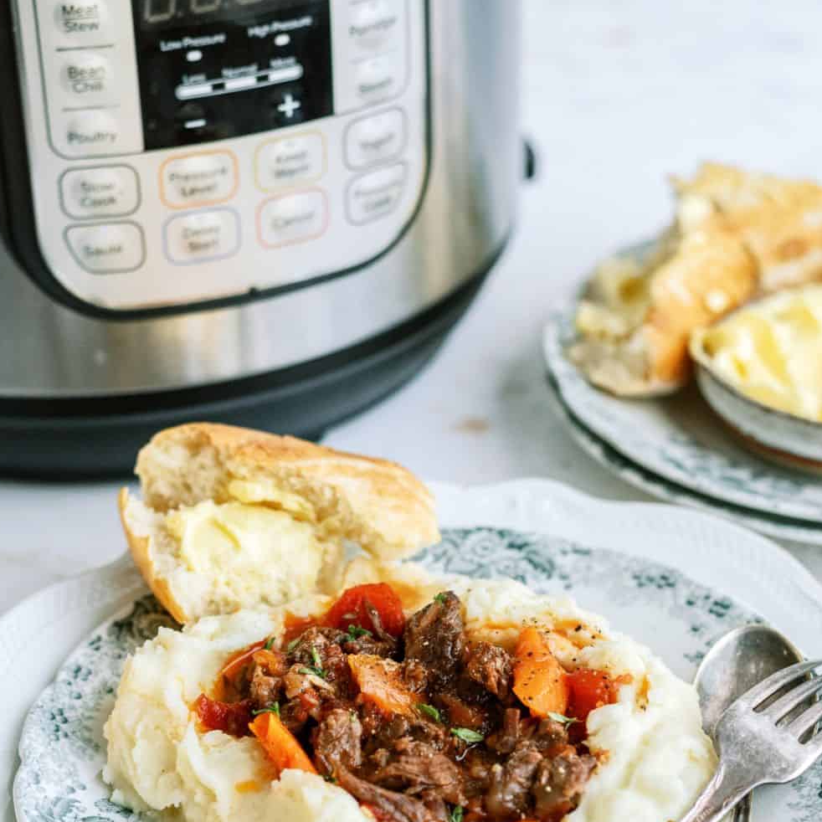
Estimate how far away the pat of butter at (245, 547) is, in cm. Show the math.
Edge pixels: (166, 530), (324, 552)
Real size ≈ 4.7 cm
Apparent size = √((324 − 166)² + (552 − 530)²) = 160 px
Focal length ≈ 3320 px
Depth = focal length × real size ÷ apparent size = 3320 × 4.7 ÷ 160 = 97.5 cm
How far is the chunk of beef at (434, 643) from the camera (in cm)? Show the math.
Edge pixels: (445, 591), (445, 684)
Real size ≈ 2.6 cm
Apparent size = 684 − 591 = 93 px
Depth = focal length × real size ÷ apparent size = 3320 × 2.6 ÷ 93 = 92.8 cm
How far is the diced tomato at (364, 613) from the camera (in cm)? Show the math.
Edge pixels: (326, 611), (405, 623)
Real size ≈ 2.3 cm
Apparent size = √((405 − 326)² + (623 − 611)²) = 80 px
Depth = focal length × real size ÷ apparent size = 3320 × 2.3 ÷ 80 = 95.4 cm
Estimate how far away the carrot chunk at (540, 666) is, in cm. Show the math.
Edge pixels: (531, 626), (542, 718)
Real size ≈ 2.6 cm
Apparent size = √((542 − 531)² + (718 − 626)²) = 93 px
Depth = focal length × real size ÷ apparent size = 3320 × 2.6 ÷ 93 = 92.8 cm
